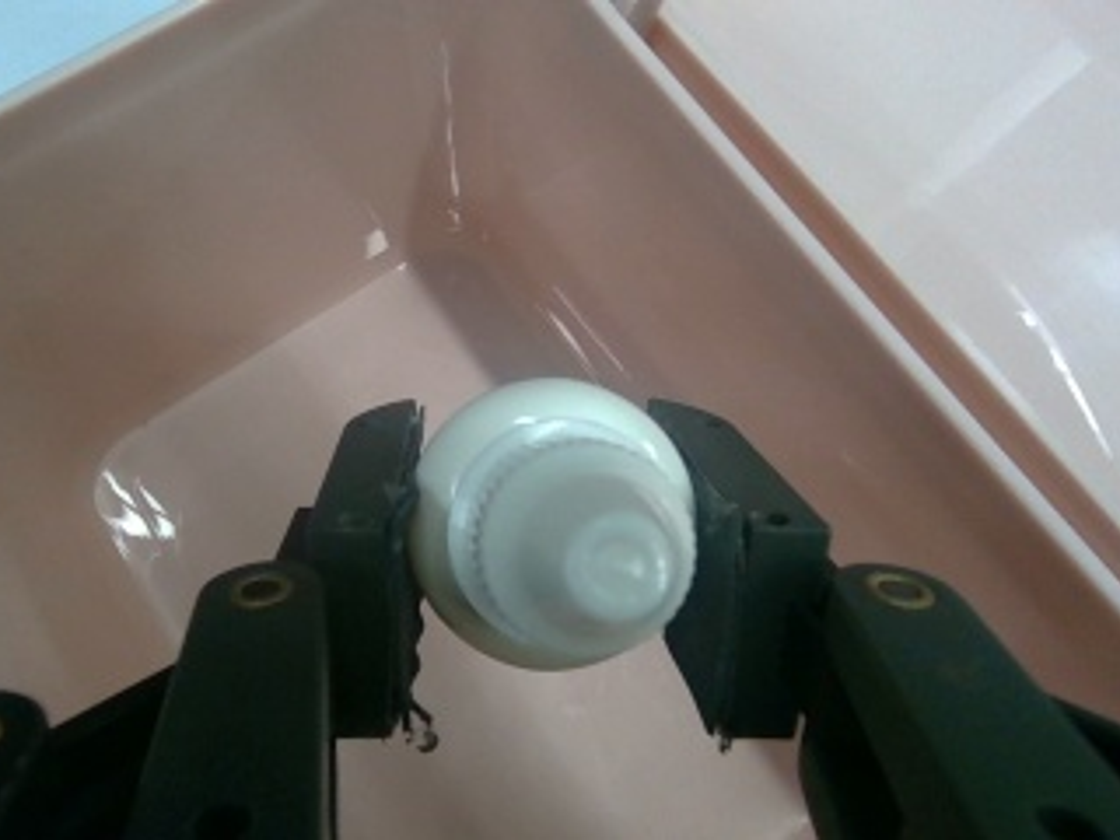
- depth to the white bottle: 7.4cm
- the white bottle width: 2.9cm
